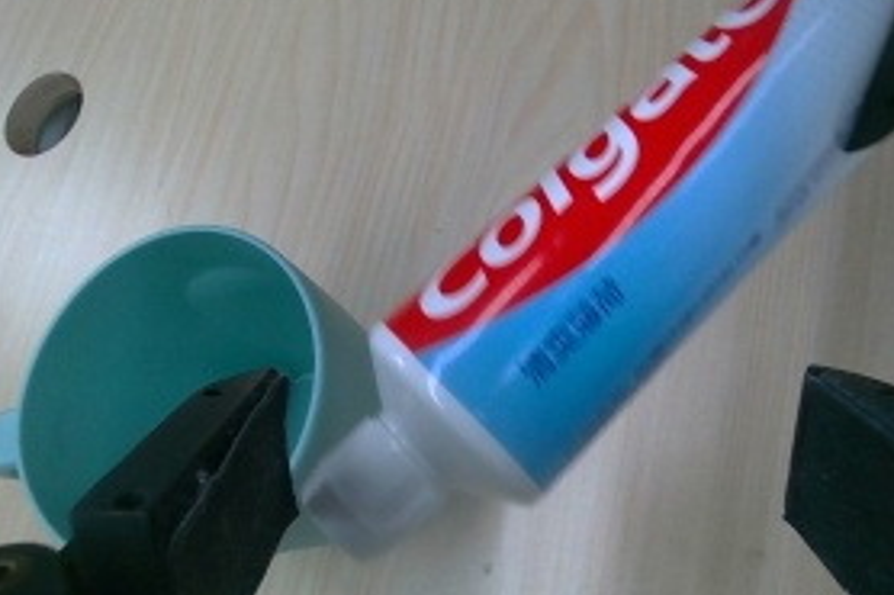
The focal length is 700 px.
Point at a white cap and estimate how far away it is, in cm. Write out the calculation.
Position in the image: (371, 493)
Opposite edges: (325, 535), (412, 454)
Span in pixels = √((412 - 325)² + (535 - 454)²) = 119 px
Real span ≈ 1.7 cm
Distance from the camera = focal length · real span / span in pixels = 700 · 1.7 / 119 = 10.0 cm
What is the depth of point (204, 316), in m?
0.214
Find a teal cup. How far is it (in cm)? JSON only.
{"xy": [197, 310], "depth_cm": 21.0}
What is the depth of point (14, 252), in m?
0.341
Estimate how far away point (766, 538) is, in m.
0.215
